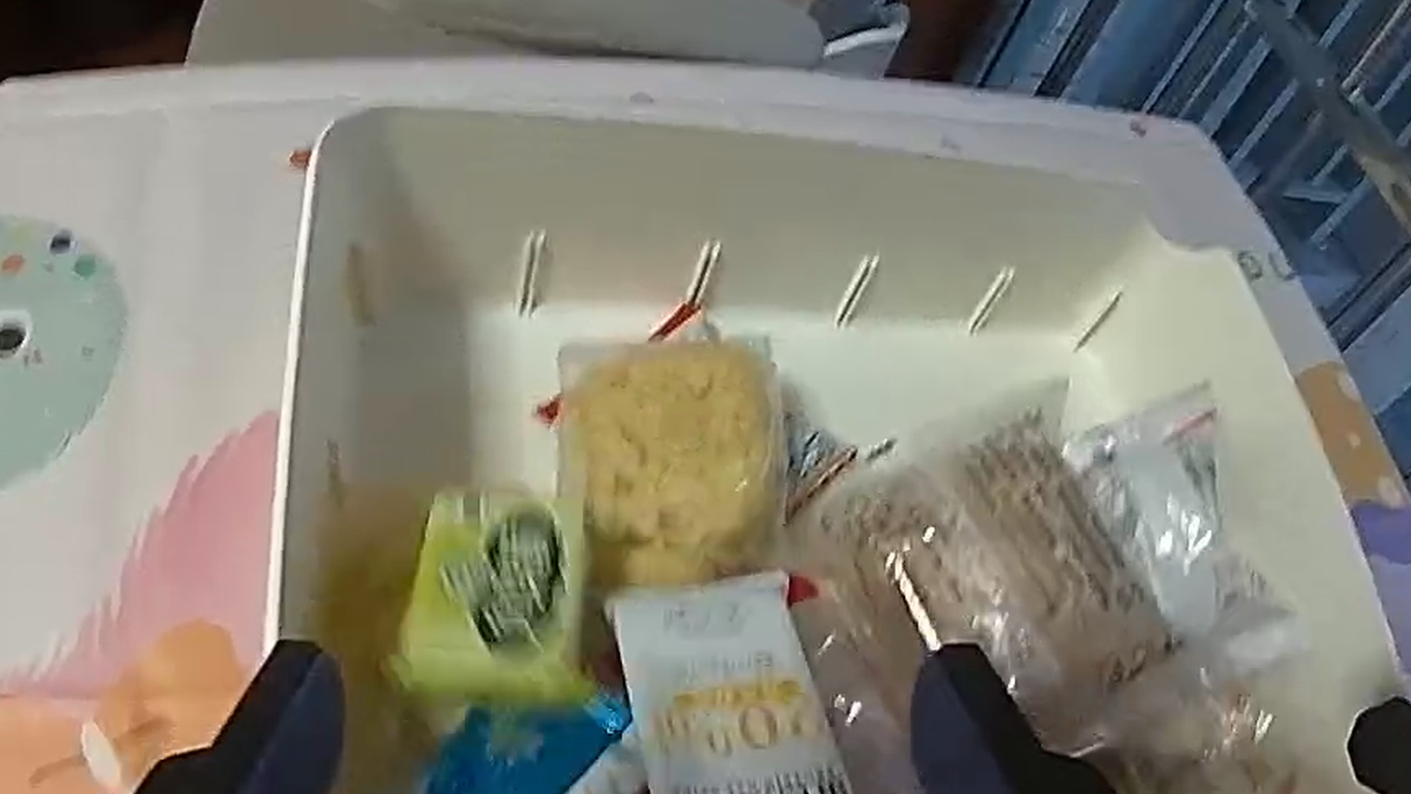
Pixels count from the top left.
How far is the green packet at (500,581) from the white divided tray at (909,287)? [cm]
20.6 cm
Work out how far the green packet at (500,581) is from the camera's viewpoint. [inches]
9.2 in
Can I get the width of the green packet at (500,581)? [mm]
41 mm
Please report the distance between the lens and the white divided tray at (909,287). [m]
0.363 m
